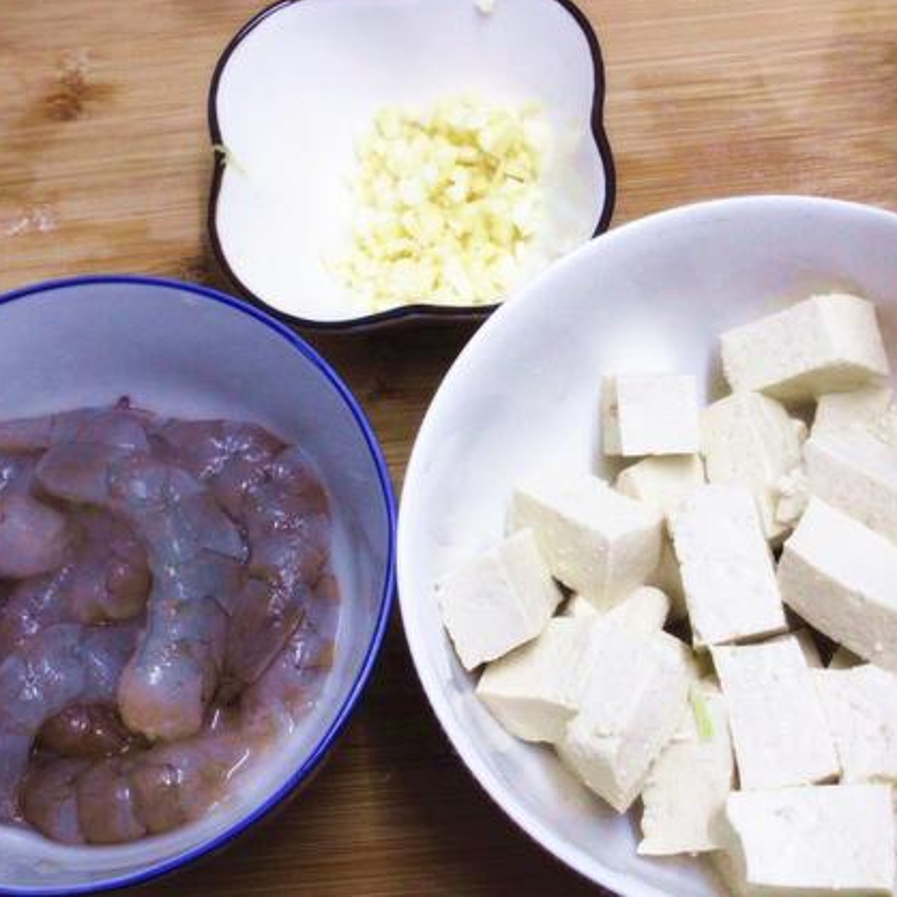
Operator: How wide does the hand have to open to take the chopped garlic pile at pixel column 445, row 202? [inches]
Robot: About 1.8 in, judging by the image.
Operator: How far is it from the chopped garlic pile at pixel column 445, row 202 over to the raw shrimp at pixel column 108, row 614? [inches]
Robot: Straight line: 4.8 in.
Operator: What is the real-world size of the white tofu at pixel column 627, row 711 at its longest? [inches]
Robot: That's around 1.3 in.
